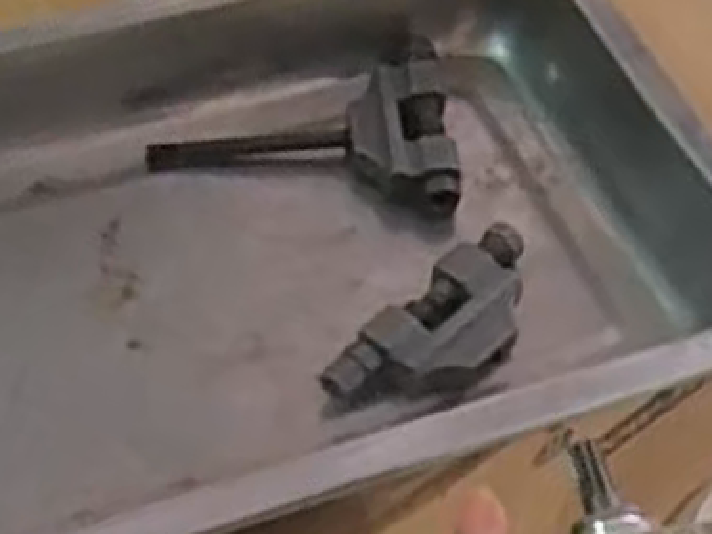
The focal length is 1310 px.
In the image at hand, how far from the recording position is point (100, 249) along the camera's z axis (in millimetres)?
452

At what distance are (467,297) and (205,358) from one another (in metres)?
0.088

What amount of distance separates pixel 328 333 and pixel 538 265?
0.259ft

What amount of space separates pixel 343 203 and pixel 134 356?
0.099 m

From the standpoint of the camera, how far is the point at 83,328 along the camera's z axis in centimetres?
43.0

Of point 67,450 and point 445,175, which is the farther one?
point 445,175

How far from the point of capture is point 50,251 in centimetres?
45.0

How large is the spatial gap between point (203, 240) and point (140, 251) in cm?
2.2

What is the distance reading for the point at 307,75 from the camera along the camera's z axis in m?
0.512

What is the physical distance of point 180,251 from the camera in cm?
45.4

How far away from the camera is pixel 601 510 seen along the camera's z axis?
0.314m

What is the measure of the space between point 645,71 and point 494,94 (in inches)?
2.56

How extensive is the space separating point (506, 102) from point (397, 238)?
7.2 centimetres

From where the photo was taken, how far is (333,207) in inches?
18.59

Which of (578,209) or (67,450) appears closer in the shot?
(67,450)

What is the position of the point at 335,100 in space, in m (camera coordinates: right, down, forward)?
(-0.008, -0.062, 0.499)

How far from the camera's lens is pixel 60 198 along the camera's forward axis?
46.9 cm

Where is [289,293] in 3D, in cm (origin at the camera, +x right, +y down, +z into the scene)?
(-2.3, 0.9, 44.6)

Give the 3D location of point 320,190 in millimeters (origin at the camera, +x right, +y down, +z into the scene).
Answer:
(-13, -27, 475)

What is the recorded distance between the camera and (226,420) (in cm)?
41.6
